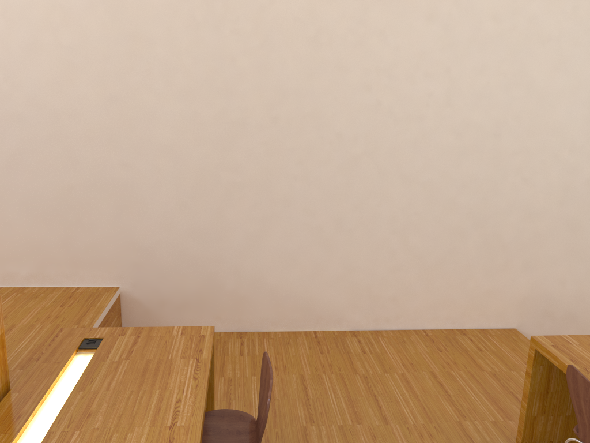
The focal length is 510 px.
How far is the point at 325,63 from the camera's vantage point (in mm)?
3610

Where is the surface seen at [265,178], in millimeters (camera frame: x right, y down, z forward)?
(-213, -315, 3745)

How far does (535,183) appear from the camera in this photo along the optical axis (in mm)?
3964

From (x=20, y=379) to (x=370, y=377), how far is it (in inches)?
82.7

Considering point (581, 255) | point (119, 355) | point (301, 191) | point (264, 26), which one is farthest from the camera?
point (581, 255)

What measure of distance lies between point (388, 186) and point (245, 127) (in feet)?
3.76

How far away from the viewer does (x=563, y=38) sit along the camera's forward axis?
374 cm

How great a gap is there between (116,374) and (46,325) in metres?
1.24

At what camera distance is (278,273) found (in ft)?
12.8

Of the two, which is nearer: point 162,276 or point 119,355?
point 119,355

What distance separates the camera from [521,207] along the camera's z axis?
157 inches

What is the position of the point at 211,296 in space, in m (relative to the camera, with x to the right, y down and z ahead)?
(-0.64, 0.57, 3.90)

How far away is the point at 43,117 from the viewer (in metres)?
3.50

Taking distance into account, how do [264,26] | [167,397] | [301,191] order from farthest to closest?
[301,191], [264,26], [167,397]

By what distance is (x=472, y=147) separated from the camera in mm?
3850

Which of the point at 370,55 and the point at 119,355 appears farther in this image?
the point at 370,55

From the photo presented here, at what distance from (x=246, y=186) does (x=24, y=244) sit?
1.65 m

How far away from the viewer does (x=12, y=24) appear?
336 centimetres

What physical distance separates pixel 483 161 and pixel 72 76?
9.89 feet

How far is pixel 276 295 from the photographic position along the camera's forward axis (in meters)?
3.95

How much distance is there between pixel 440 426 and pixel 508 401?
1.85ft

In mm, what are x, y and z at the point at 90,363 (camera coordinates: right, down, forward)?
(-885, 615, 2213)
